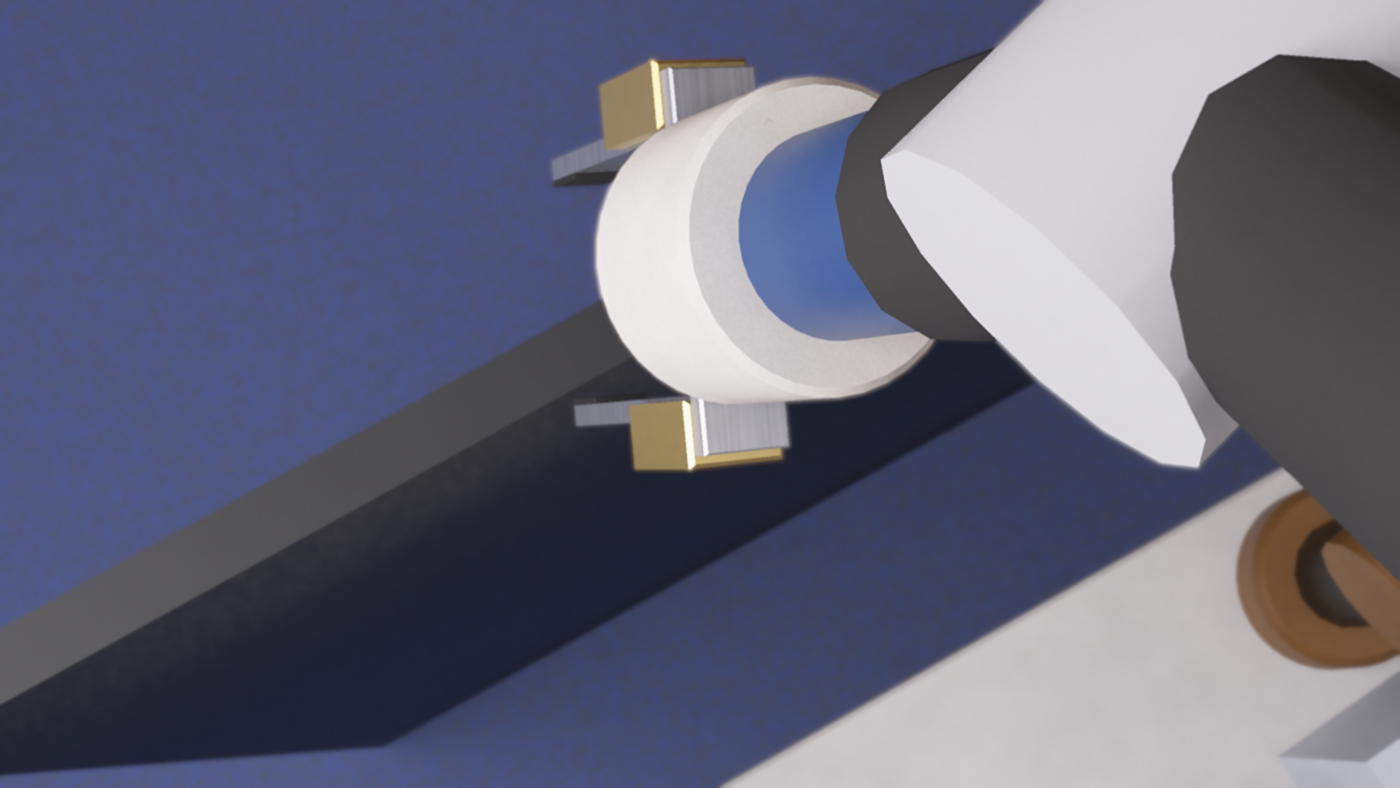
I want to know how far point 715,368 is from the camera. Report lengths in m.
0.421 m

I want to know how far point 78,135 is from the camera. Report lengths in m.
1.666 m

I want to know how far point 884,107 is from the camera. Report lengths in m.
0.357 m

